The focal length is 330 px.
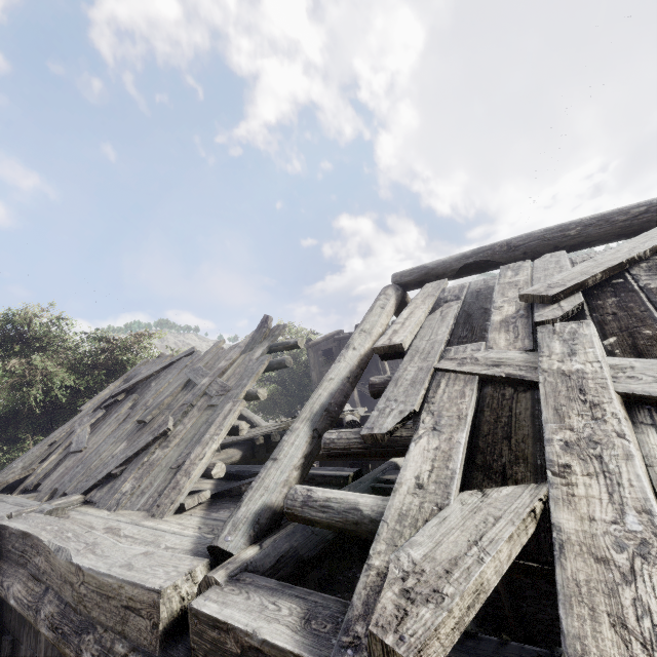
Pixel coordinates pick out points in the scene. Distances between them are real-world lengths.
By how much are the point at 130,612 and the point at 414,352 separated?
3187 millimetres

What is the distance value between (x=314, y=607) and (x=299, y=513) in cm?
51

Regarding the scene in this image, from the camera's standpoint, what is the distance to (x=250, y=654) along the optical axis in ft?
5.59

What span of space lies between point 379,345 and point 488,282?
77.7 inches

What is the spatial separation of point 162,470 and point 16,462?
20.5 ft

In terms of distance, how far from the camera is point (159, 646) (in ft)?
7.34

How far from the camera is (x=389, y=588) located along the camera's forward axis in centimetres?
125

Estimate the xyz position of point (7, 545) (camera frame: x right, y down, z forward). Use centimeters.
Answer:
(-422, 286, 432)

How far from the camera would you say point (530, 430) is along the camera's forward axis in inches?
78.1

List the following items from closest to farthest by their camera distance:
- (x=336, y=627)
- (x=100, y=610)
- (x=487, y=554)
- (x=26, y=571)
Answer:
1. (x=487, y=554)
2. (x=336, y=627)
3. (x=100, y=610)
4. (x=26, y=571)

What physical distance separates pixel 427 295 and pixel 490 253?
56.0 inches

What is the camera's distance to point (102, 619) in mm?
2699

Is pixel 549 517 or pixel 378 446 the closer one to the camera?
pixel 549 517

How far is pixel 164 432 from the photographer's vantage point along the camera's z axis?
583 cm

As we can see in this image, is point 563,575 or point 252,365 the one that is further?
point 252,365

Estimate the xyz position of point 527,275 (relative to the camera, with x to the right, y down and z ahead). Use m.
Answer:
(2.49, -0.66, 4.12)

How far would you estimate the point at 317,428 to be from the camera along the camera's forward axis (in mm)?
3625

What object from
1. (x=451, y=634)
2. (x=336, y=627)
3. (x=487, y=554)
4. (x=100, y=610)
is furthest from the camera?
(x=100, y=610)

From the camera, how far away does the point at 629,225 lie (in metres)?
4.29

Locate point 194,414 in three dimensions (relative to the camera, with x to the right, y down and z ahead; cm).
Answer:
(-250, 160, 612)

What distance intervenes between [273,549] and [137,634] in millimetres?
1094

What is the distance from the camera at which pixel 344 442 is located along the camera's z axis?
8.80 feet

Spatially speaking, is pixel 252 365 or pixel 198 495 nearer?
pixel 198 495
